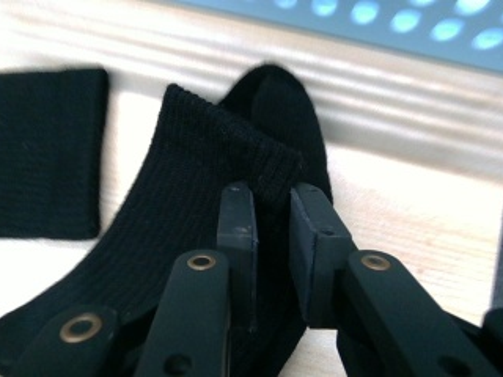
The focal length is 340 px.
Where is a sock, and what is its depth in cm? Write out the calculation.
Position in the image: (5, 129)
Edge pixels: (6, 74), (9, 235)
Apparent span = sqrt((9 - 6)^2 + (235 - 74)^2) = 161 px
True span: about 7.3 cm
Depth = focal length * true span / apparent span = 340 * 7.3 / 161 = 15.4 cm
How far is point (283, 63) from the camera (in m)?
0.149
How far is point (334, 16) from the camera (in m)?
0.133
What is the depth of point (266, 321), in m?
0.113
